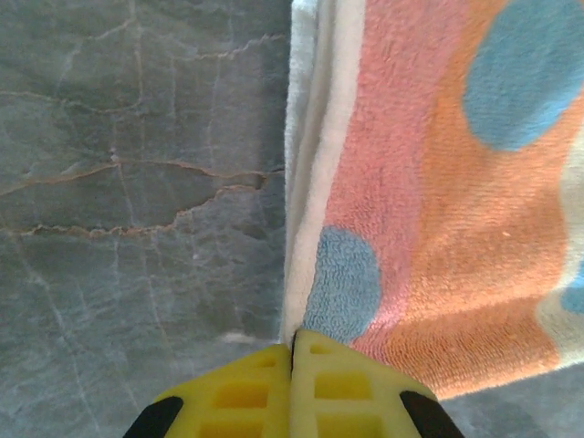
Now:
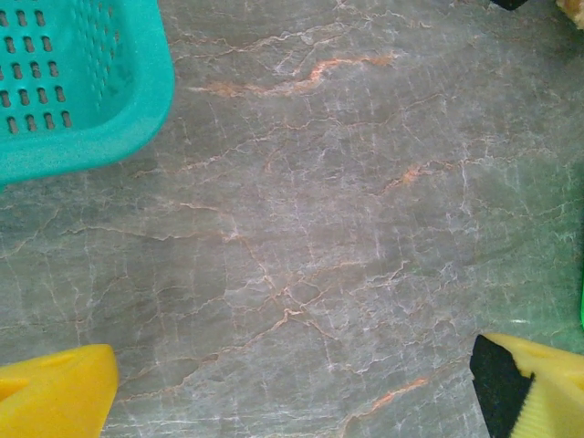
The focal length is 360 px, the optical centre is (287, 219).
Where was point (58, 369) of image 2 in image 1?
on the gripper
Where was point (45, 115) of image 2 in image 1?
out of view
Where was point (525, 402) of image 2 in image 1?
on the gripper
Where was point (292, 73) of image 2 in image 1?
out of view
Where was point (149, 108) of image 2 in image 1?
out of view
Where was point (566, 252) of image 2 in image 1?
out of view
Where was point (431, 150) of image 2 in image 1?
out of view
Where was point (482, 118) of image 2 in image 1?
out of view
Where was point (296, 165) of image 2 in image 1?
out of view
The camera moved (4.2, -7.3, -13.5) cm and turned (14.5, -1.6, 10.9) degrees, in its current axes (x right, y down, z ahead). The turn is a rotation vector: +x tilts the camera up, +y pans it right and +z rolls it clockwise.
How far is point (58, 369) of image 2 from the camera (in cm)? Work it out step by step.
Match in image 1: it moves with the camera, so can't triangulate
Depth by eye ≈ 7.6 cm
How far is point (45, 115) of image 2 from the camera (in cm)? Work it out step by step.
Match in image 1: out of view, so can't triangulate
Depth by eye ≈ 20.7 cm
